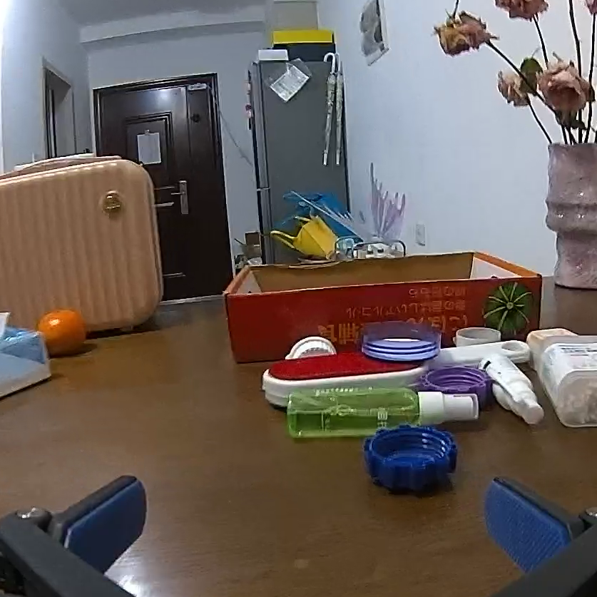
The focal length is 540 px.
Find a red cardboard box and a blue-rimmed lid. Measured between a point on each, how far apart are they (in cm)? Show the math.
Red cardboard box: at (277, 306), depth ≈ 51.2 cm
Blue-rimmed lid: at (404, 457), depth ≈ 29.1 cm
Offset in the image plane ≈ 13.3 cm
Depth offset = 51.2 - 29.1 = 22.1 cm
Straight-line distance = √(offset in the image plane² + depth offset²) = √(13.3² + 22.1²) = 25.8 cm
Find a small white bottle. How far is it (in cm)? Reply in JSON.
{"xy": [516, 396], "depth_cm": 35.4}
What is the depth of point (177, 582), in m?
0.226
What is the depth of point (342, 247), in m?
2.605
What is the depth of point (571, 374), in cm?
33.8
